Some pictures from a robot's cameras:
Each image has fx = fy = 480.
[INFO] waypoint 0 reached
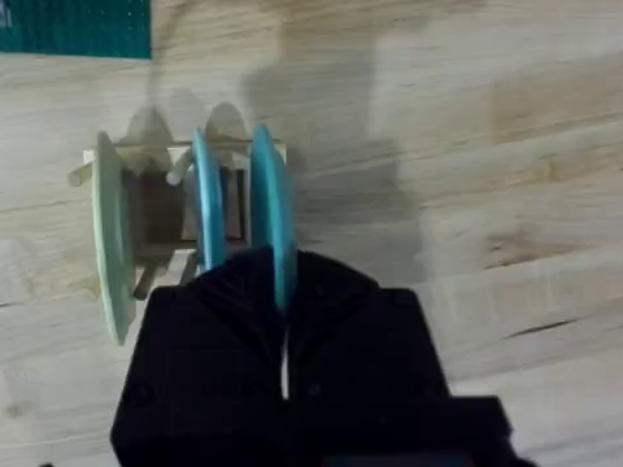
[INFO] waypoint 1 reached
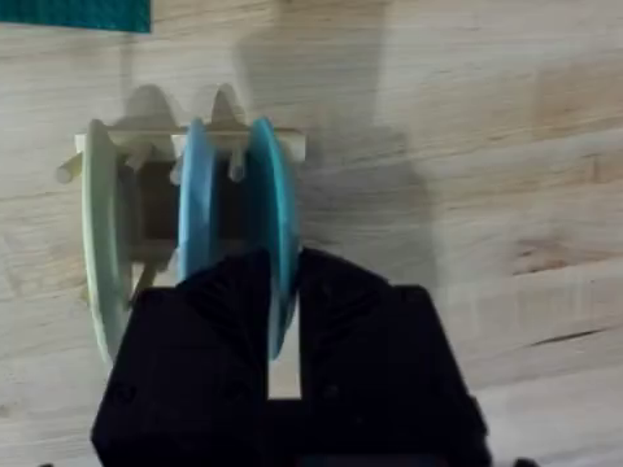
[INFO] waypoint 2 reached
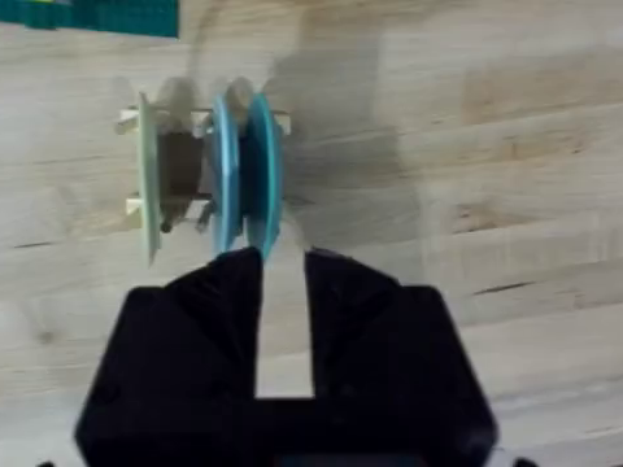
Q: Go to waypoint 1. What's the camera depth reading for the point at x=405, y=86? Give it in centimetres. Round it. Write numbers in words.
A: Twenty-eight centimetres
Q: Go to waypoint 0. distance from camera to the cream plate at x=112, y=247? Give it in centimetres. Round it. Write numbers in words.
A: Twenty-one centimetres
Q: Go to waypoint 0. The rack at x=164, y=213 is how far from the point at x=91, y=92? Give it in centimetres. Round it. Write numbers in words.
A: Nine centimetres
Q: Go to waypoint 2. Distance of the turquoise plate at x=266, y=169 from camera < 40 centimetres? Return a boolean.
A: True
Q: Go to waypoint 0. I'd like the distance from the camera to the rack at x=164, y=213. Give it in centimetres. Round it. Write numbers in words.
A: Thirty-one centimetres
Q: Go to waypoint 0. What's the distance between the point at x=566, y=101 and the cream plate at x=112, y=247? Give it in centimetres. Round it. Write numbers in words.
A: Thirty centimetres
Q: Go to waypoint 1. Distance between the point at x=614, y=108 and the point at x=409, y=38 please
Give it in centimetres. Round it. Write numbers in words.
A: Fourteen centimetres
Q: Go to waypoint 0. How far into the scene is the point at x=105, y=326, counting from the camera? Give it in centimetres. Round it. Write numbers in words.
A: Thirty-three centimetres
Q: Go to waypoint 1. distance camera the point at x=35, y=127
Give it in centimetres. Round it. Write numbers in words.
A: Twenty-six centimetres
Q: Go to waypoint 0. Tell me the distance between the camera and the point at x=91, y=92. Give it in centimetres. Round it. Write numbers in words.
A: Twenty-nine centimetres
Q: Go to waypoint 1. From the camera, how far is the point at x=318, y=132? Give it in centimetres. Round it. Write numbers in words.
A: Twenty-eight centimetres
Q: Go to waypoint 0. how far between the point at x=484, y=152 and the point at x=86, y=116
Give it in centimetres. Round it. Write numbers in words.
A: Twenty-seven centimetres
